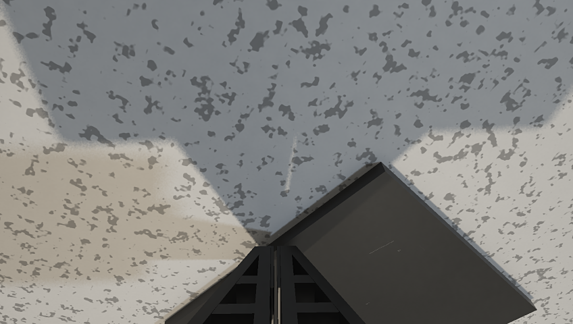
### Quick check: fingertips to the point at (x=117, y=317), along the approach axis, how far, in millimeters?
approximately 17mm

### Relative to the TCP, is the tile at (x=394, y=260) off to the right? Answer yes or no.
yes

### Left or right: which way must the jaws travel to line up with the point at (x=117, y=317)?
left

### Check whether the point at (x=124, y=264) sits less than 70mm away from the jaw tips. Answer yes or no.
yes

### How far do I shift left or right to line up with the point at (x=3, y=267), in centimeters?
left 7.9cm

